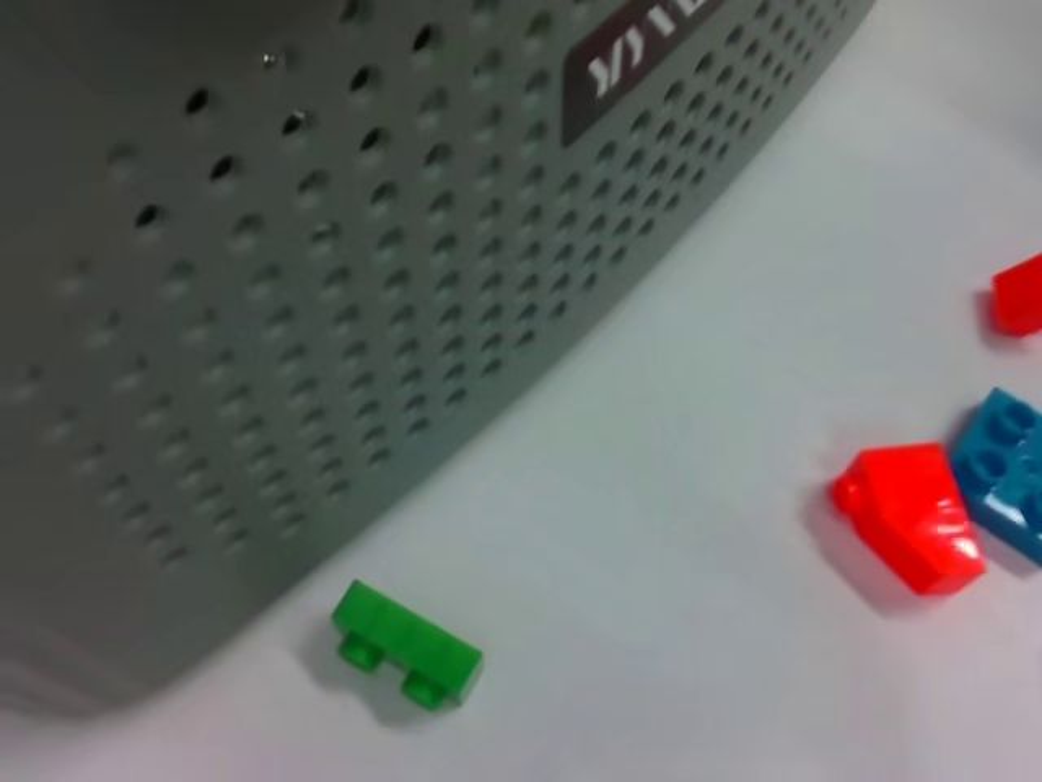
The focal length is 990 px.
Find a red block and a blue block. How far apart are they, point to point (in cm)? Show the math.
Red block: at (899, 496), depth ≈ 22.3 cm
Blue block: at (997, 460), depth ≈ 23.3 cm
Gap across the image ≈ 2.7 cm
Depth gap = 23.3 − 22.3 = 1.0 cm
Total distance = √(gap across the image² + depth gap²) = √(2.7² + 1.0²) = 2.9 cm
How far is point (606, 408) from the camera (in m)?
0.249
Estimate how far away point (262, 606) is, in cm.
21.0
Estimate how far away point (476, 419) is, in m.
0.225
